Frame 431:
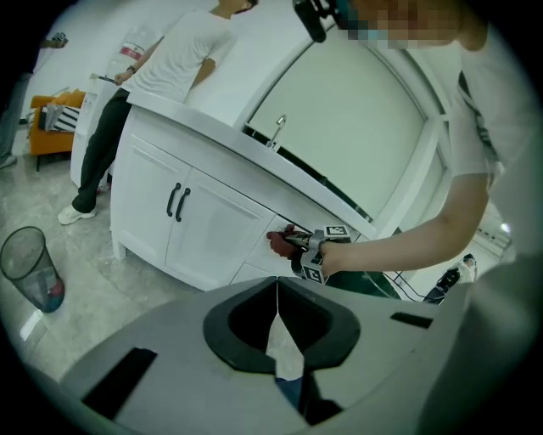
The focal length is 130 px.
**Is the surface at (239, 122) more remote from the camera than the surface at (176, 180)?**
yes

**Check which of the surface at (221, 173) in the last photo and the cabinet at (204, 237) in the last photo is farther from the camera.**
the cabinet at (204, 237) in the last photo

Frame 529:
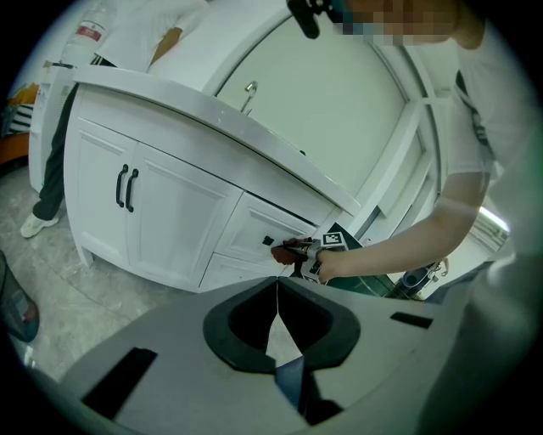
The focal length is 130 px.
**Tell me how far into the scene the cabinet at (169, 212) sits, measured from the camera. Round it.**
0.28m

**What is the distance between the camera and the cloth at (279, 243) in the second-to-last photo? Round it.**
0.38m

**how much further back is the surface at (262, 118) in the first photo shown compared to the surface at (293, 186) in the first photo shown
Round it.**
0.46m

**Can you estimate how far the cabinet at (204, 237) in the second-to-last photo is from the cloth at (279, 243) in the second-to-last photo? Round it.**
0.26m

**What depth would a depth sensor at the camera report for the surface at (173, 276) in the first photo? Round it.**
0.46m

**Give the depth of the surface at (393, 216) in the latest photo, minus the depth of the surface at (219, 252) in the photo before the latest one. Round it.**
1.17m

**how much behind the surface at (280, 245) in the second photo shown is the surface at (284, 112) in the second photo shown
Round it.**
0.30m

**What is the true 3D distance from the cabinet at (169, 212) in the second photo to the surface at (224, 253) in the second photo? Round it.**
0.21m

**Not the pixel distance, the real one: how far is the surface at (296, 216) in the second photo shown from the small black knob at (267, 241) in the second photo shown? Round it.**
0.13m

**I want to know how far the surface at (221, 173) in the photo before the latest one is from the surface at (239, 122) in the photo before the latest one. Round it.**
0.63m

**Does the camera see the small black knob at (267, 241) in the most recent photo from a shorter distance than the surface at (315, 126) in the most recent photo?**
yes

